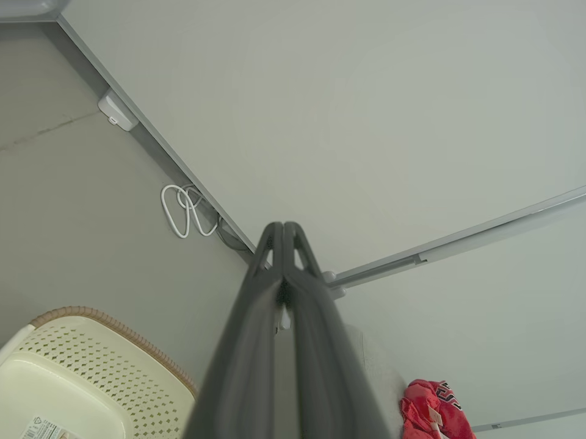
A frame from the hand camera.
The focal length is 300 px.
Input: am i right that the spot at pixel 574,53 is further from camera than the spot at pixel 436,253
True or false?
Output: False
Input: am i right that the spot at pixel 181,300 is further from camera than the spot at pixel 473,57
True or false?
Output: True
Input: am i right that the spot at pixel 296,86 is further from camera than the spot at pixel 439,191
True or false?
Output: False
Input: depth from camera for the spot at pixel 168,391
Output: 442 mm
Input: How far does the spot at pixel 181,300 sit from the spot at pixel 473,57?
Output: 800 mm
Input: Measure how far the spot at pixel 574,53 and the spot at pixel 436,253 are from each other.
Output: 535 mm
